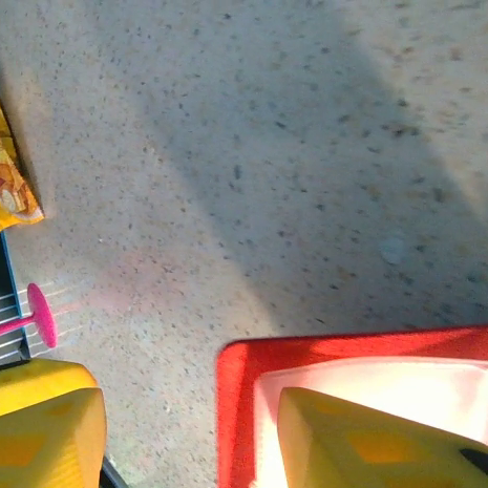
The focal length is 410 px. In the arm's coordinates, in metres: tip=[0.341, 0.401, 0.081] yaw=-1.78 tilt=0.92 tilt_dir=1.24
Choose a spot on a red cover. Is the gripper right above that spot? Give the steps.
Red cover: at (458, 346)
Spot straight below the gripper: (358, 316)
Gap right in the picture ≈ 0.031 m
Gap up in the picture ≈ 0.008 m (measured parallel to the ground, though from here the point appears below the landing spot)
Picture right, in the arm's axes = (cos(yaw), sin(yaw)) = (cos(-1.78), sin(-1.78)) = (-0.208, -0.978)
Picture up, in the arm's axes = (-sin(yaw), cos(yaw)) = (0.978, -0.208)
Move = gap right × picture right + gap up × picture up = 0.031 × (-0.208, -0.978) + 0.008 × (0.978, -0.208) = (0.001, -0.032) m
Goal = tip + move = (0.341, 0.401) + (0.001, -0.032) = (0.342, 0.369) m
Distance to move = √(0.001² + (-0.032)²) = 0.032 m
Lined up (within 0.02 m)? 0.032 ≥ 0.02, so no
